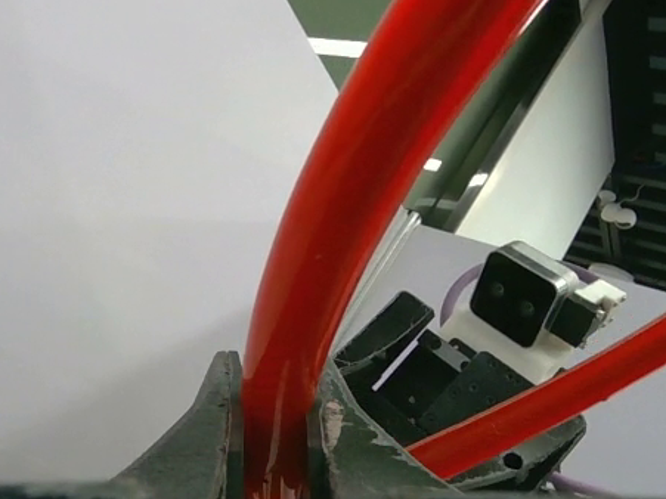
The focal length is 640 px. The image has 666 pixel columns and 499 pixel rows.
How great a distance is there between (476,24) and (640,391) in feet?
3.27

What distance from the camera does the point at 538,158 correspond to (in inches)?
76.88

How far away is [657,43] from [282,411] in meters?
2.25

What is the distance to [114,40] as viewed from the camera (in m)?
0.72

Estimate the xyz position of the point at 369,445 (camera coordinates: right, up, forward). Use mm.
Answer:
(5, -28, 91)

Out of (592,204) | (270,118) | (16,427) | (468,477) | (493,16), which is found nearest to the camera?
(493,16)

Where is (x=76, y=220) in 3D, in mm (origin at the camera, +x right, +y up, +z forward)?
(-306, 34, 740)

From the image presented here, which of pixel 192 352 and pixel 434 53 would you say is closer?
pixel 434 53

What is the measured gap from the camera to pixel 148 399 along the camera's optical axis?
902mm

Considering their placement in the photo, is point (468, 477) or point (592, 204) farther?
point (592, 204)

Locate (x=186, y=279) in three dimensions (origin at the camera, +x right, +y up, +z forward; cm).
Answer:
(-21.1, -4.4, 90.1)

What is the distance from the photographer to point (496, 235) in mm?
1881

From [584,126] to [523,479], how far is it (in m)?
2.09

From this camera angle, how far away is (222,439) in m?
0.09

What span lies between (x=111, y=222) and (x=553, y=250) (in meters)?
1.87

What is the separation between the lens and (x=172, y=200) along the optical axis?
842mm

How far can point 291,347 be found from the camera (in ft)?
0.32

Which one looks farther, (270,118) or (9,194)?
(270,118)

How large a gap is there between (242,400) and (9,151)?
2.139 ft

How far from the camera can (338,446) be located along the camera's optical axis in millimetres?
90

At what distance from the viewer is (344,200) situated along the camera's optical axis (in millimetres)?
85

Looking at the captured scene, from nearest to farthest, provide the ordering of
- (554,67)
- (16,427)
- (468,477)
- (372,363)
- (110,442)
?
(468,477) → (372,363) → (16,427) → (110,442) → (554,67)

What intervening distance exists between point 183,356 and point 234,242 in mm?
186
